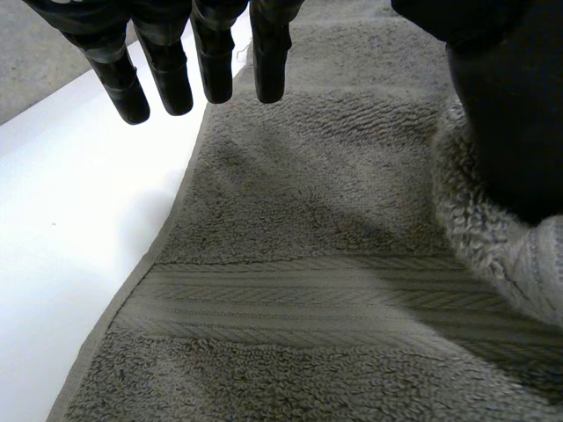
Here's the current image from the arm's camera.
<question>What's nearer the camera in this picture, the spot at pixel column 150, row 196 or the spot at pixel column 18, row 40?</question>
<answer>the spot at pixel column 150, row 196</answer>
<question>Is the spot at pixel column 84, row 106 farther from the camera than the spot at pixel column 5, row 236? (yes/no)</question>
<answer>yes</answer>
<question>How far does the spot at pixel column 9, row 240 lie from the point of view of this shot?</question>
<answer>0.241m</answer>
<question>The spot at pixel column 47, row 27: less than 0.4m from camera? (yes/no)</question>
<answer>no</answer>
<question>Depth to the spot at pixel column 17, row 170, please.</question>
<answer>0.341m</answer>
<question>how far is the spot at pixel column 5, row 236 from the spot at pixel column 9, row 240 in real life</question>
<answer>0.009m</answer>
